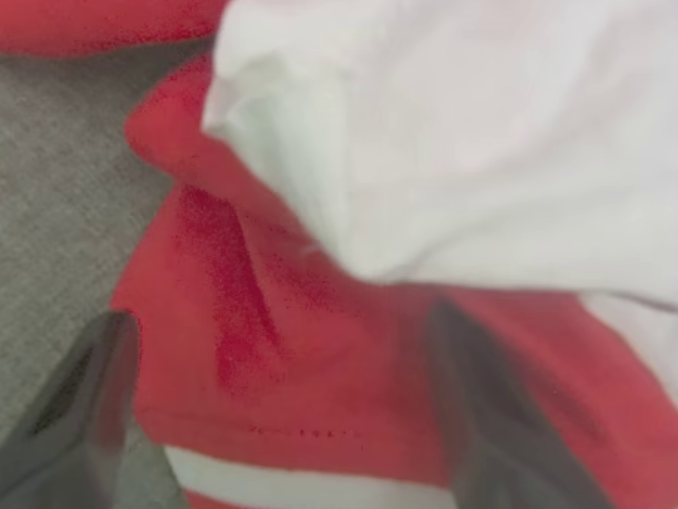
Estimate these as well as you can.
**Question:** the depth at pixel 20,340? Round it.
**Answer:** About 0.12 metres.

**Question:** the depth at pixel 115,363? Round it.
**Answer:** About 0.09 metres.

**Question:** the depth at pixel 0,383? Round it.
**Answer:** About 0.12 metres.

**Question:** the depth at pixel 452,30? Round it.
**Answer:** About 0.09 metres.

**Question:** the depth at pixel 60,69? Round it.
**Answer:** About 0.14 metres.

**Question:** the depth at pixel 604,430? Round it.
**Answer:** About 0.11 metres.

